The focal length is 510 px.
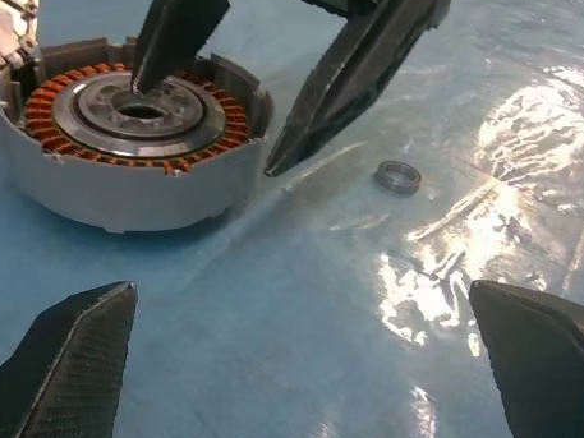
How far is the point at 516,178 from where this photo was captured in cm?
25.2

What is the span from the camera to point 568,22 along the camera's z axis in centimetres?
50.1

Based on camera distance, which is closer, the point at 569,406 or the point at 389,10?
the point at 569,406

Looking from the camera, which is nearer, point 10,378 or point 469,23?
point 10,378

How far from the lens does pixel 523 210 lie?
9.07 inches

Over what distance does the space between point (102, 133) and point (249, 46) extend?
172 mm

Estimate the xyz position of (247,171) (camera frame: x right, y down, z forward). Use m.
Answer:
(-0.015, -0.016, 0.171)

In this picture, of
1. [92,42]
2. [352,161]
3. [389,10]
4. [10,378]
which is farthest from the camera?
[352,161]

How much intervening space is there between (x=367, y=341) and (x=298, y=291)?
26mm

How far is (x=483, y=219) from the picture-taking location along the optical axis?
219 mm

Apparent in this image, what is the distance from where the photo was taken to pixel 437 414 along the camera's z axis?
13.7 centimetres

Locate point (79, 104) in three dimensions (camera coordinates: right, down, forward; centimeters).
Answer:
(-7.3, -3.9, 16.9)

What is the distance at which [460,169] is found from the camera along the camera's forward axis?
0.247 meters

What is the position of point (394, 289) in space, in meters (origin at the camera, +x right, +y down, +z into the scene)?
(0.034, 0.024, 0.172)

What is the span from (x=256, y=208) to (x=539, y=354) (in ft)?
0.408

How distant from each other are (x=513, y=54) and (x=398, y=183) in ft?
0.788

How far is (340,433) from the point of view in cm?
12.6

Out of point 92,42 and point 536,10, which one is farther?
point 536,10

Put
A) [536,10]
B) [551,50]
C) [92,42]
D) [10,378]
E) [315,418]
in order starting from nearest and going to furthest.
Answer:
[10,378] < [315,418] < [92,42] < [551,50] < [536,10]

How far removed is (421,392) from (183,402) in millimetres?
66

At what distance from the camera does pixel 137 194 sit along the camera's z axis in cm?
14.8

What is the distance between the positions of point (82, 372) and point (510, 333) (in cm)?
7.1

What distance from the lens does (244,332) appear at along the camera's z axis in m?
0.144
